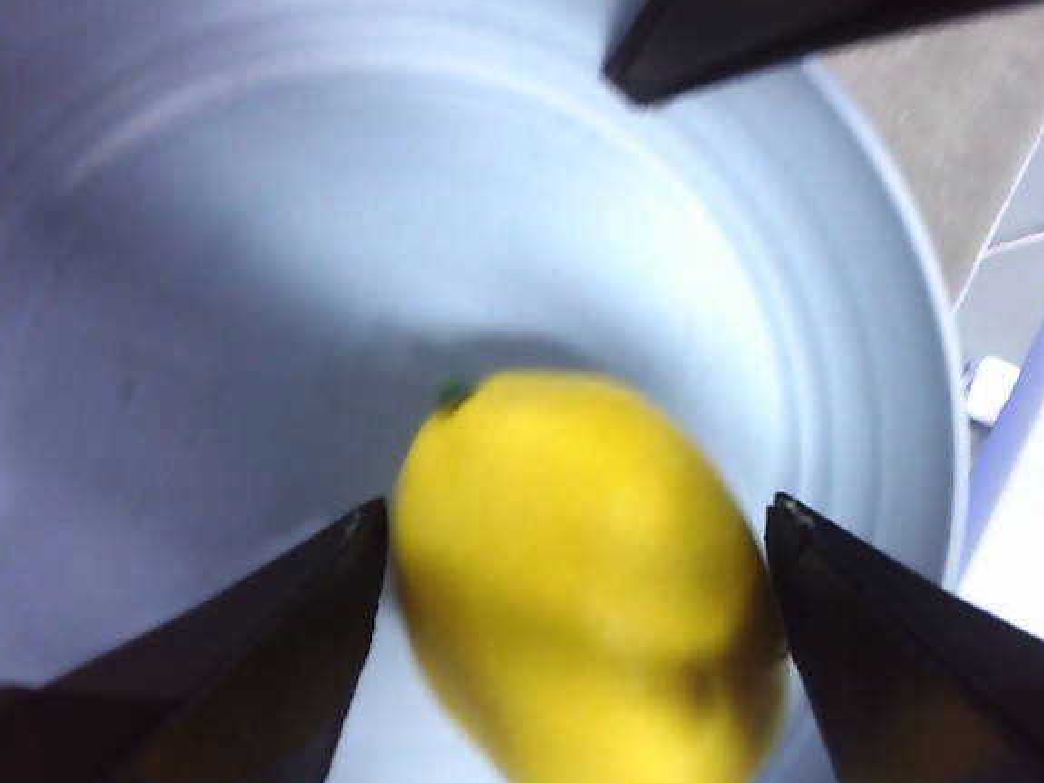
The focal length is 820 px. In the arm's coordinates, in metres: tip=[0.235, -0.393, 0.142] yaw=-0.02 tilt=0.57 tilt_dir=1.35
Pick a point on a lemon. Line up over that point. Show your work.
Lemon: at (585, 593)
Spot straight below the gripper: (579, 523)
Gap right in the picture ~ -0.002 m
Gap up in the picture ~ -0.009 m
Picture right, in the arm's axes = (cos(yaw), sin(yaw)) = (cos(-0.02), sin(-0.02)) = (1.000, -0.020)
Picture up, in the arm's axes = (-sin(yaw), cos(yaw)) = (0.020, 1.000)
Move = gap right * picture right + gap up * picture up = -0.002 * (1.000, -0.020) + (-0.009) * (0.020, 1.000) = (-0.002, -0.009) m
Target = tip + move = (0.235, -0.393) + (-0.002, -0.009) = (0.233, -0.402) m
Distance to move = sqrt((-0.002)**2 + (-0.009)**2) = 0.009 m
Lined up to begin with (within 0.02 m)? 0.009 < 0.02, so yes
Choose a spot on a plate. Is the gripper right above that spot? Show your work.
Plate: at (258, 193)
Spot straight below the gripper: (579, 523)
Gap right in the picture ~ -0.061 m
Gap up in the picture ~ 0.067 m
Picture right, in the arm's axes = (cos(yaw), sin(yaw)) = (cos(-0.02), sin(-0.02)) = (1.000, -0.020)
Picture up, in the arm's axes = (-sin(yaw), cos(yaw)) = (0.020, 1.000)
Move = gap right * picture right + gap up * picture up = -0.061 * (1.000, -0.020) + 0.067 * (0.020, 1.000) = (-0.060, 0.068) m
Target = tip + move = (0.235, -0.393) + (-0.060, 0.068) = (0.175, -0.325) m
Distance to move = sqrt((-0.060)**2 + 0.068**2) = 0.091 m
Lined up (within 0.02 m)? 0.091 >= 0.02, so no
